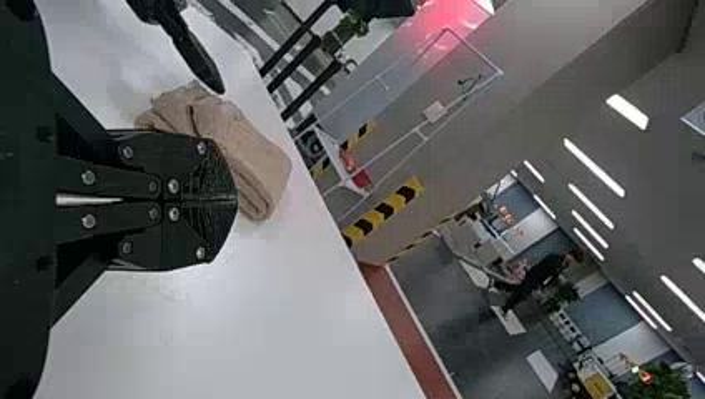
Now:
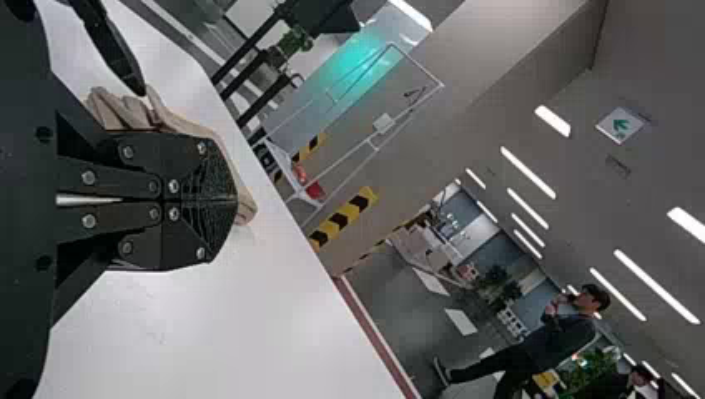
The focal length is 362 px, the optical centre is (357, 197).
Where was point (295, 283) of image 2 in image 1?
[323, 280]
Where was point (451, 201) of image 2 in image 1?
[505, 194]
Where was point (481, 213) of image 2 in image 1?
[538, 208]
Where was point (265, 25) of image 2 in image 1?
[318, 10]
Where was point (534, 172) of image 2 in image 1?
[601, 167]
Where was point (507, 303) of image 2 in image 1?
[562, 305]
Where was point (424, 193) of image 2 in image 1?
[477, 185]
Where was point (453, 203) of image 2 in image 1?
[507, 196]
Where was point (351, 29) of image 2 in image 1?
[405, 13]
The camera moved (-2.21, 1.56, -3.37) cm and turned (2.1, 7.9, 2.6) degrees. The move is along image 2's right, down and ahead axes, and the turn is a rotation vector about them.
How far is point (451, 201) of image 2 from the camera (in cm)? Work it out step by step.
Same point in image 1: (505, 194)
Lens distortion: small
Without the rotation = (505, 194) rotated by (-2.1, -7.9, -2.6) degrees = (450, 202)
Disparity in x = 450 − 451 = -1 px, too small to triangulate
Estimated depth ≈ 1239.4 cm
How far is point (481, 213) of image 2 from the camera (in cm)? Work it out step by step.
Same point in image 1: (538, 208)
Lens distortion: small
Without the rotation = (538, 208) rotated by (-2.1, -7.9, -2.6) degrees = (480, 214)
Disparity in x = 480 − 481 = -1 px, too small to triangulate
Estimated depth ≈ 1240.8 cm
